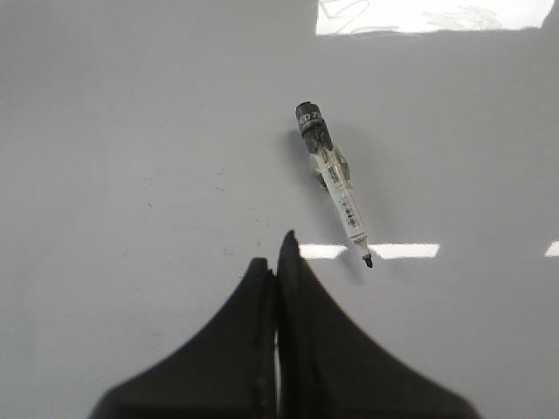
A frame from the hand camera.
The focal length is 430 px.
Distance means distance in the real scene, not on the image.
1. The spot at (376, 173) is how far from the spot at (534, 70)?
approximately 16.6 centimeters
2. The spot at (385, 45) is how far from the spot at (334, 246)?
approximately 18.2 centimeters
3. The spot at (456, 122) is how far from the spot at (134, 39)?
approximately 28.6 centimeters
